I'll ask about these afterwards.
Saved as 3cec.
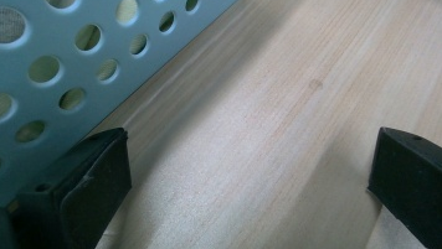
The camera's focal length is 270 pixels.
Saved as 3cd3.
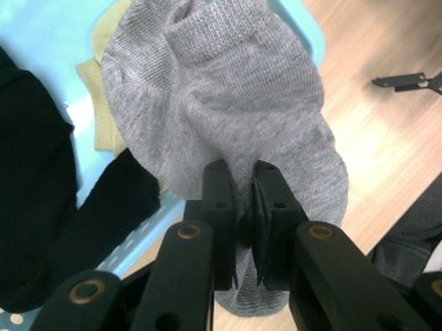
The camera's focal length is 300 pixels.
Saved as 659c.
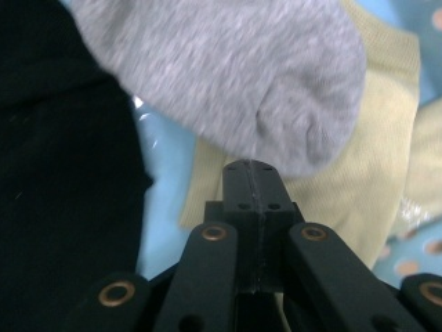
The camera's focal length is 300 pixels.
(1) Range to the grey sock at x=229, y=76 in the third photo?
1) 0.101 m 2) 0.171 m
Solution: 1
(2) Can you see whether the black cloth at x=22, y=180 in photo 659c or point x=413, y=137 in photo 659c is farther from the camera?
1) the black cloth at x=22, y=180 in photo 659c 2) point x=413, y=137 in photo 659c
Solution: 2
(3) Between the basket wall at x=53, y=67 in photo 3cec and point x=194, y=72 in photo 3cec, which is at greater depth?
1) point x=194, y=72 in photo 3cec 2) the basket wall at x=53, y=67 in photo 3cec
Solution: 1
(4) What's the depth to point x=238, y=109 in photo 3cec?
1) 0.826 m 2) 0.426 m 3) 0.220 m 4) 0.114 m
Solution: 4
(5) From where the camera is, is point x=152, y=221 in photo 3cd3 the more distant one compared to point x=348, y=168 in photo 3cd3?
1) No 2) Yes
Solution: 1
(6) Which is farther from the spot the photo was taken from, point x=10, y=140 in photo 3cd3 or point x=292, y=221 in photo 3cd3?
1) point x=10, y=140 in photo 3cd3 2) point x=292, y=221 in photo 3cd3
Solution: 1
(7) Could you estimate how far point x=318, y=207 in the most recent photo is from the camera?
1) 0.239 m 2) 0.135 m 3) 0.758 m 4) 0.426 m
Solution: 2
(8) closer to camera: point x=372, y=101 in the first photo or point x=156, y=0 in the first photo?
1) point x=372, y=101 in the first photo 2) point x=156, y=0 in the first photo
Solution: 2
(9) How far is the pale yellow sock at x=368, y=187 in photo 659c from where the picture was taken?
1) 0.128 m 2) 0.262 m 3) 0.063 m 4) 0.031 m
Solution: 1
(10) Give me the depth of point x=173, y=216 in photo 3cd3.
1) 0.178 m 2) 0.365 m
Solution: 1
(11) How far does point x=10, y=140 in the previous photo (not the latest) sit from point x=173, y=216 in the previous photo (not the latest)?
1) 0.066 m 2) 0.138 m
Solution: 2
